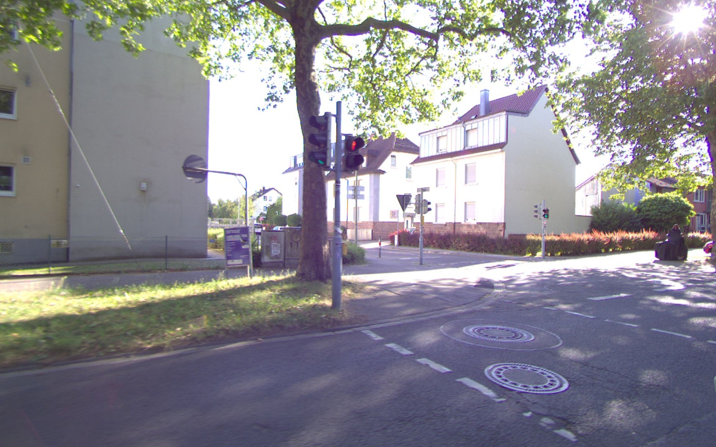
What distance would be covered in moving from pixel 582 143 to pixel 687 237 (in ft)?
44.8

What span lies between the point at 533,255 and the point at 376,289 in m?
16.4

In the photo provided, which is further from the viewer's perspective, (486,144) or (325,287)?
(486,144)

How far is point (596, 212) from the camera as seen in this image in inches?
1447

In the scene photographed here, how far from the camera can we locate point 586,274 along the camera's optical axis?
13.3 meters

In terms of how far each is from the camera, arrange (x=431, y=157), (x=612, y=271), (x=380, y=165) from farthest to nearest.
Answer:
(x=380, y=165)
(x=431, y=157)
(x=612, y=271)

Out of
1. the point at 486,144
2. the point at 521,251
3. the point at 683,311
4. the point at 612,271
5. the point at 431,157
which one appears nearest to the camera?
the point at 683,311

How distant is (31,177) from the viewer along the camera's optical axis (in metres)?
14.6

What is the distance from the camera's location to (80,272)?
1091 cm

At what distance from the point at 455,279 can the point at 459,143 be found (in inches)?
911

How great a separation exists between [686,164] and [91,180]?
37093 mm

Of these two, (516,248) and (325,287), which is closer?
(325,287)

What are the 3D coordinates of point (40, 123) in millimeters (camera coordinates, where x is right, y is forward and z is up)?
(-12046, 14715, 3653)

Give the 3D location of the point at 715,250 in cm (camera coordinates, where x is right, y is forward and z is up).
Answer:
(1780, 1950, -130)

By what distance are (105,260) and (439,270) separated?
39.4ft

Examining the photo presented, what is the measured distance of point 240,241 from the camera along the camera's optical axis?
9116 mm

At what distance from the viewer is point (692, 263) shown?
60.0 feet

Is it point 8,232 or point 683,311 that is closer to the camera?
point 683,311

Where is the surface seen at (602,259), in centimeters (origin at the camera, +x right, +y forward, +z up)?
(1261, 2019, -176)

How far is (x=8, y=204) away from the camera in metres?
14.3

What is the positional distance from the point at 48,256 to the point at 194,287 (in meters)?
11.6

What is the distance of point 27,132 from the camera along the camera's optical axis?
14517 mm

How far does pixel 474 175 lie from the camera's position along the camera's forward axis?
102 feet
